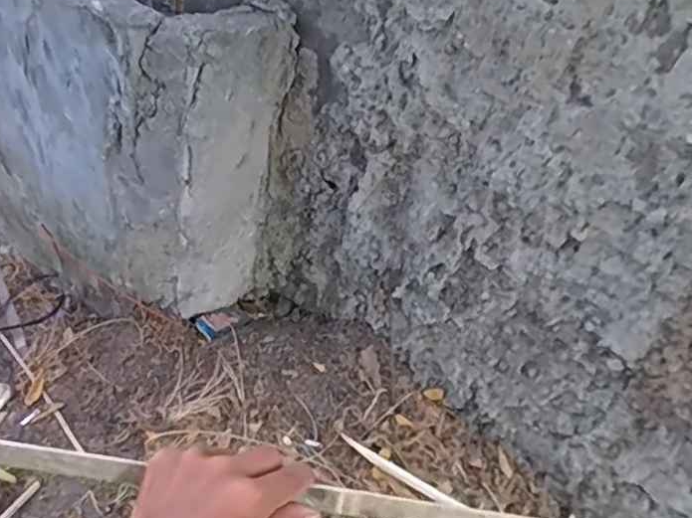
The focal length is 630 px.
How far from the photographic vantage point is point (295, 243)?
46.31 inches

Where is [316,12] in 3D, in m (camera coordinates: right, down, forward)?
(-0.048, -0.374, 0.961)

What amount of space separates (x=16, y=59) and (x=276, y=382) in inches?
27.58

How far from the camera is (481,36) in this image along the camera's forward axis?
0.841 metres

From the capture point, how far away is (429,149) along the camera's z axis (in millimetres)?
945

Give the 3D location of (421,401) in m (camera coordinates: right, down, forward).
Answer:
(0.119, 0.238, 1.106)

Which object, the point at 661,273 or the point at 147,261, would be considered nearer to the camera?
the point at 661,273

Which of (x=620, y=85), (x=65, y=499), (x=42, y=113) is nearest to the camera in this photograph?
(x=620, y=85)

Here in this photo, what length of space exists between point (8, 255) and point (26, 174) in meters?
0.243

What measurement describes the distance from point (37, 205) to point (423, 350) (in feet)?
2.502

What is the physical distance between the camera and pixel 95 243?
1070 mm

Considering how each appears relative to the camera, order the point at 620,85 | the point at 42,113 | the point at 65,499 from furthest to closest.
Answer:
the point at 42,113 > the point at 65,499 > the point at 620,85

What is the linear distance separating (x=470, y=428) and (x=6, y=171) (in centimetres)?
100.1

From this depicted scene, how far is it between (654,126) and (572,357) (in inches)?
13.54

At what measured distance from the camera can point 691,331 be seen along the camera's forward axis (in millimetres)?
870

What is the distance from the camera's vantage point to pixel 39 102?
985mm

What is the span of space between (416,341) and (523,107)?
1.426ft

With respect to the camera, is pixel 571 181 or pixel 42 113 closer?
pixel 571 181

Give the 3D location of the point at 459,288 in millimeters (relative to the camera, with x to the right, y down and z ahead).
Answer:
(167, 45, 1023)

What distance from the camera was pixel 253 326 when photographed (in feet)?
3.762

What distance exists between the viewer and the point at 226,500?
1.200 ft

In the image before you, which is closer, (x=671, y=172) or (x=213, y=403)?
(x=671, y=172)

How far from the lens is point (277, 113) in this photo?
1.034 meters
